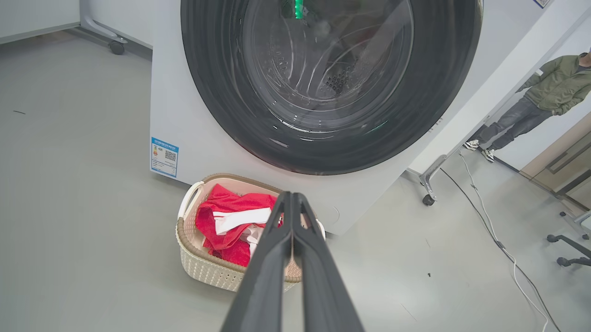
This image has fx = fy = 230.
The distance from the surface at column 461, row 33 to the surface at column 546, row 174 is 3.804 m.
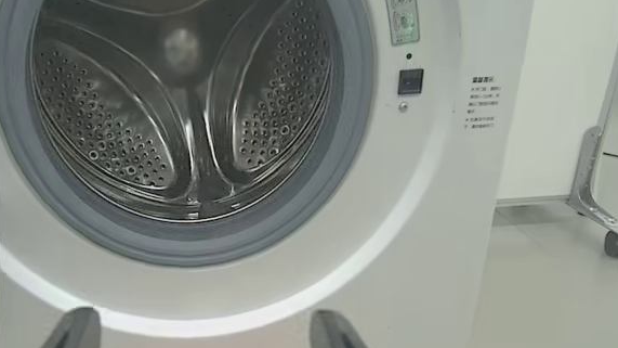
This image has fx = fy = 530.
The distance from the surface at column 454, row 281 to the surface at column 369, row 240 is 0.095 m.
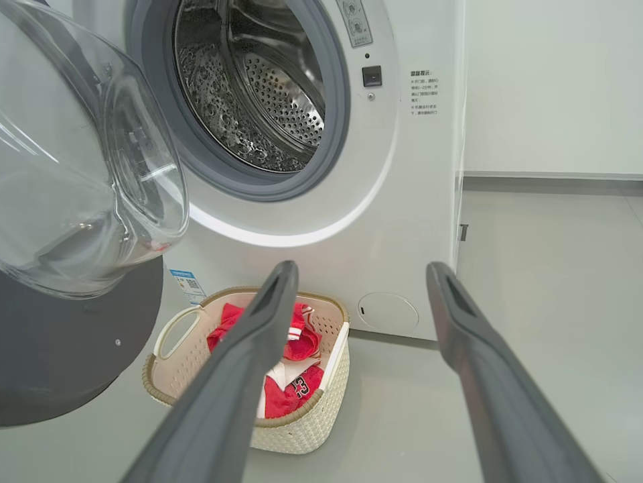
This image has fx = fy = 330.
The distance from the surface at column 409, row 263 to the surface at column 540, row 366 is 0.281 m.
